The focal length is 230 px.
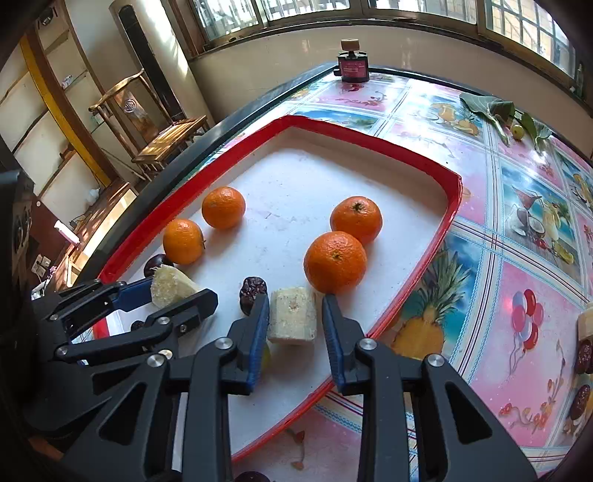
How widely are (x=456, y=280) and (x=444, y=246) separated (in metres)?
0.03

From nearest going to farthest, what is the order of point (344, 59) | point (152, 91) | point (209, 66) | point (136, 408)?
point (136, 408), point (344, 59), point (152, 91), point (209, 66)

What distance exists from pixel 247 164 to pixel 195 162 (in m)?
0.09

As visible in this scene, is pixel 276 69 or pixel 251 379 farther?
pixel 276 69

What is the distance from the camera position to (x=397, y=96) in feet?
0.88

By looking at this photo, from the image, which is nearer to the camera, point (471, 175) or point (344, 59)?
point (471, 175)

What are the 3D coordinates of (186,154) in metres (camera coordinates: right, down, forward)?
(-0.152, -0.128, 0.281)

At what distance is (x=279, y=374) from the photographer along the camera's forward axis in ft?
0.37

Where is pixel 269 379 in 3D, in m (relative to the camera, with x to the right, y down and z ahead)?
(-0.014, 0.077, 0.113)

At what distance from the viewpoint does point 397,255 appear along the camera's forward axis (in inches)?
5.37

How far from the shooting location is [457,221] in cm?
14.0

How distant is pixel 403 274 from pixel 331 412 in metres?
0.09

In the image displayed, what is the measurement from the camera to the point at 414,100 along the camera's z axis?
0.26m

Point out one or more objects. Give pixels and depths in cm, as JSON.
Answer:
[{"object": "orange tangerine", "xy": [334, 261], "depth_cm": 11.1}, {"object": "cream cylindrical cane chunk", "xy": [293, 315], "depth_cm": 10.9}]

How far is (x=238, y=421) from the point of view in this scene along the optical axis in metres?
0.10

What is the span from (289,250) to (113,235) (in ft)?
0.78

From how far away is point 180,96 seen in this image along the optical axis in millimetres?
1208

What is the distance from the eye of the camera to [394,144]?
0.15 metres
